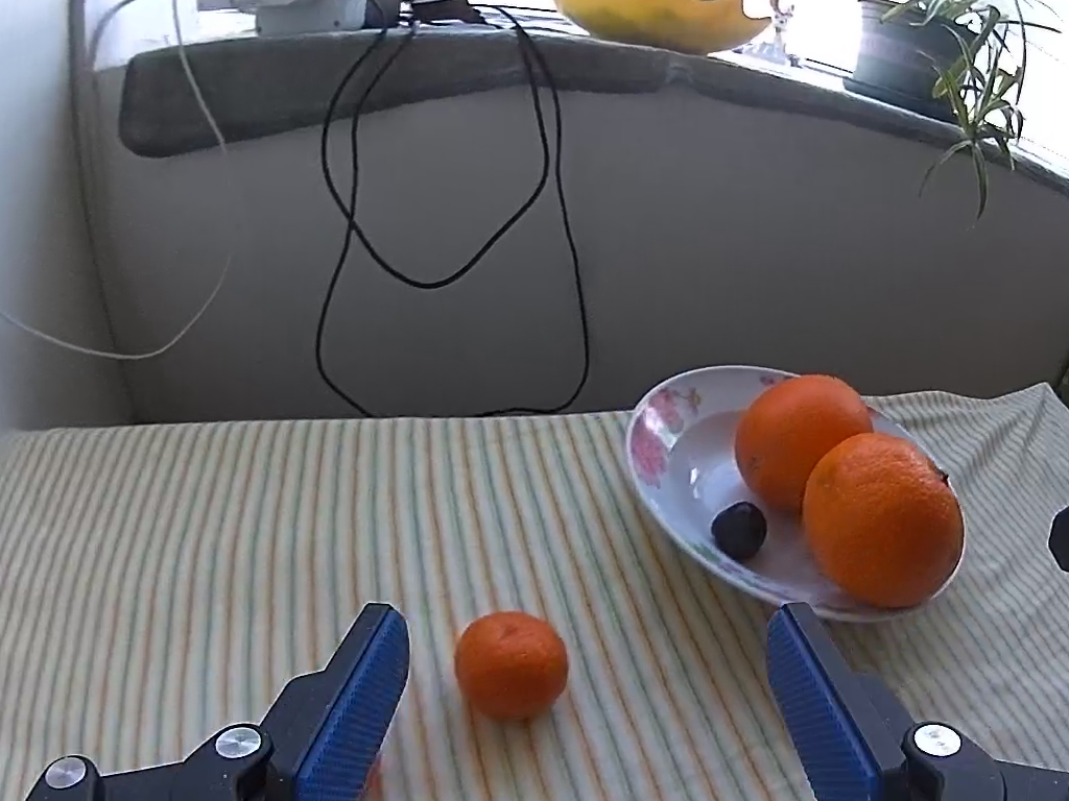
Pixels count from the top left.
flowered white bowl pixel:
[674, 421]
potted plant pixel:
[915, 35]
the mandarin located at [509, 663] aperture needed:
0.039 metres
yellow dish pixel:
[659, 9]
